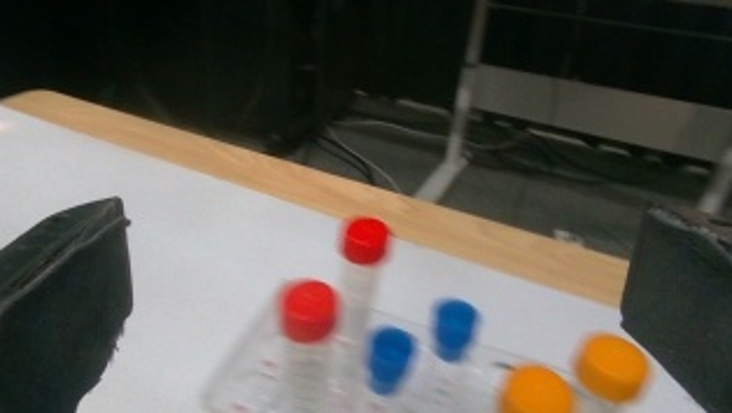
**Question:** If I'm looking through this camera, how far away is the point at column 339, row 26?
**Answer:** 175.4 centimetres

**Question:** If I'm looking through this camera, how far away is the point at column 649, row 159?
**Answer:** 201.7 centimetres

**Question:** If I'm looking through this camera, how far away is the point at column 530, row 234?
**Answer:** 47.9 centimetres

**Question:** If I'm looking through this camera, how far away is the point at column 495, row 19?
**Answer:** 182.5 centimetres

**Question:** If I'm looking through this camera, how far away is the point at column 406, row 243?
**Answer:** 41.7 centimetres

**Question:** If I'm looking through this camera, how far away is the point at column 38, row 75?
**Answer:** 138.8 centimetres

